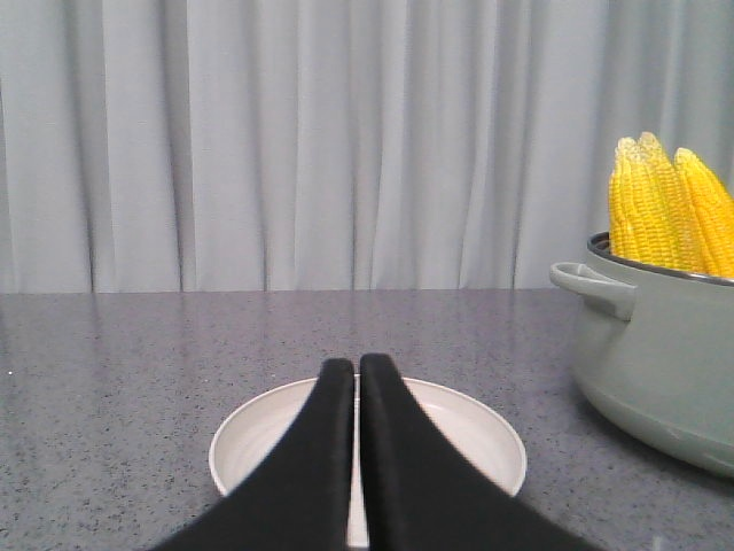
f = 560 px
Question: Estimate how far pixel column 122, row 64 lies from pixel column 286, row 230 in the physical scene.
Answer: 30.7 centimeters

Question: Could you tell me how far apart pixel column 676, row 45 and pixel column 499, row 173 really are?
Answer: 29.4 centimeters

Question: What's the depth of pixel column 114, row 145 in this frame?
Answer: 77.2 centimeters

